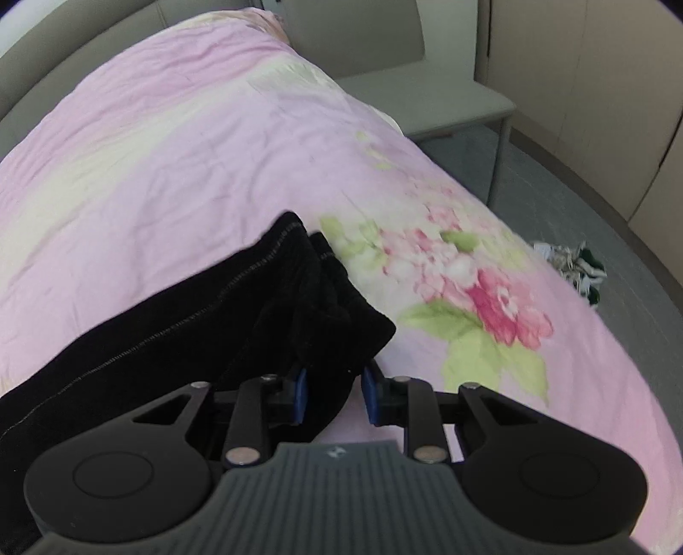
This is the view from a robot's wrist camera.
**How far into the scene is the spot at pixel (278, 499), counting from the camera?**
4.4cm.

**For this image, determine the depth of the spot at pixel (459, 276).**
22.6cm.

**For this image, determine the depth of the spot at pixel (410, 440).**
6.3cm.

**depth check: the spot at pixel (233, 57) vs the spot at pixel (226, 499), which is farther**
The spot at pixel (233, 57).

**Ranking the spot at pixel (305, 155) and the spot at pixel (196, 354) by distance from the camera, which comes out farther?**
The spot at pixel (305, 155).

